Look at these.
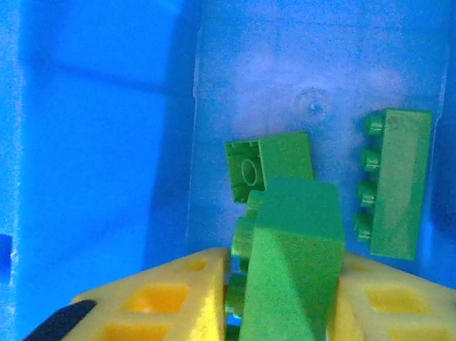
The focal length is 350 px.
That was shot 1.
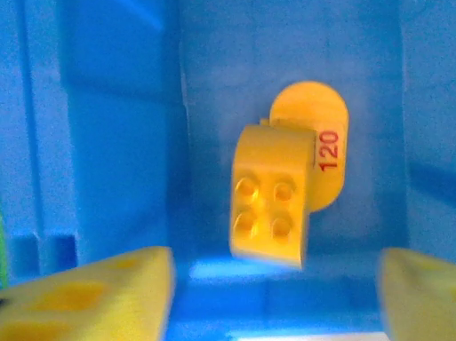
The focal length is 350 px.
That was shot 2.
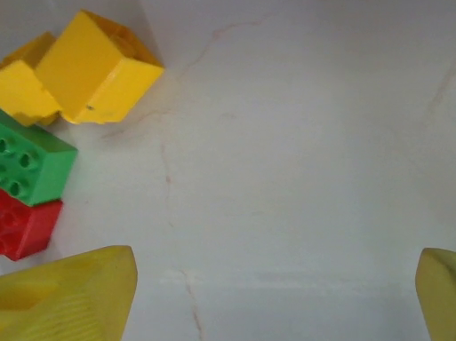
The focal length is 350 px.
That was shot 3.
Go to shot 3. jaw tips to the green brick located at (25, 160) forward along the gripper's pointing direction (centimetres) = 8.1
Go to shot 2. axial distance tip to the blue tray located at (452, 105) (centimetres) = 6.9
